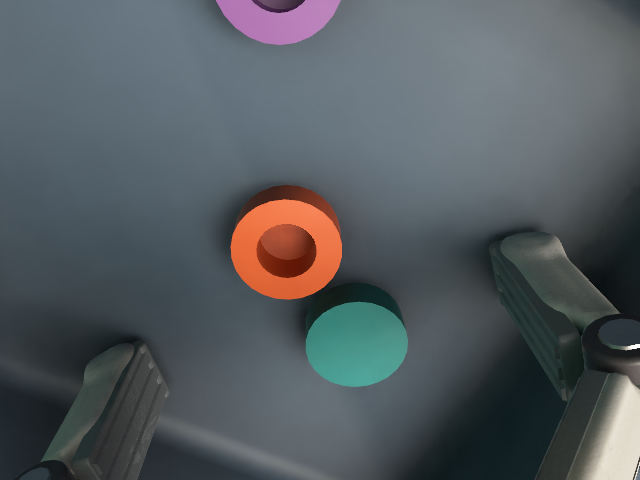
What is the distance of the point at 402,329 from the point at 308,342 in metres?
0.02

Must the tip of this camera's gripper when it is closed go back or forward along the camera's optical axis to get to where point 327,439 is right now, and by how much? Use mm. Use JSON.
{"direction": "forward", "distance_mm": 22}

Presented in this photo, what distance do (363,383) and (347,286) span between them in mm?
22

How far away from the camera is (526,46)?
0.360ft

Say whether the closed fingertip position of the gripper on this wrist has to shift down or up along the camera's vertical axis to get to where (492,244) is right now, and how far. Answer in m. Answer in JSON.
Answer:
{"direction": "up", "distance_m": 0.019}

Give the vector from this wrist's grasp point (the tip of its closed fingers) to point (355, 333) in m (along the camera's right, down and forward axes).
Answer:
(0.007, 0.000, -0.002)

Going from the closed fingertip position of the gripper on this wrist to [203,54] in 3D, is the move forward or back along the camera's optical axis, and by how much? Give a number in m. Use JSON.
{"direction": "back", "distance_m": 0.019}

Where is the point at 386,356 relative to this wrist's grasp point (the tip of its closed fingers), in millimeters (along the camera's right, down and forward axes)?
(14, 5, 0)

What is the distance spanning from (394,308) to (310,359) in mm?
21

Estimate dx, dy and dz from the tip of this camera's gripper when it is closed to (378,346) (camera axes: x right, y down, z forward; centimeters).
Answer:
(1.2, 0.3, -0.1)

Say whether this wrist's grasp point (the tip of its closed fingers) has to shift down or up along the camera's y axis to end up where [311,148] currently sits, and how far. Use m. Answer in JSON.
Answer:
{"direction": "up", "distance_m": 0.038}

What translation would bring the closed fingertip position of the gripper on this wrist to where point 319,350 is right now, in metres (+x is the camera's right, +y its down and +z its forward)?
(0.000, 0.003, -0.001)

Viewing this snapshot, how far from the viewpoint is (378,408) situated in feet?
0.48

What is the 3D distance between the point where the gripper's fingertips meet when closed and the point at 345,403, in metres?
0.03

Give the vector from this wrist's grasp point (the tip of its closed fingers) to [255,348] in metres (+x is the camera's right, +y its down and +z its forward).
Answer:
(-0.015, 0.005, 0.010)

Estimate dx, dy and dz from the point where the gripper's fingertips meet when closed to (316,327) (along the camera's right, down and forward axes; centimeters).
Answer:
(-0.1, -0.2, -0.3)

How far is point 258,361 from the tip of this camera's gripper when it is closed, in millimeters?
20

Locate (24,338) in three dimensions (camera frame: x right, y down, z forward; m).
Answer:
(-0.068, 0.023, 0.135)

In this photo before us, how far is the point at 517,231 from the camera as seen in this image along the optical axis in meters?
0.13

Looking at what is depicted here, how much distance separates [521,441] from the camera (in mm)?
127
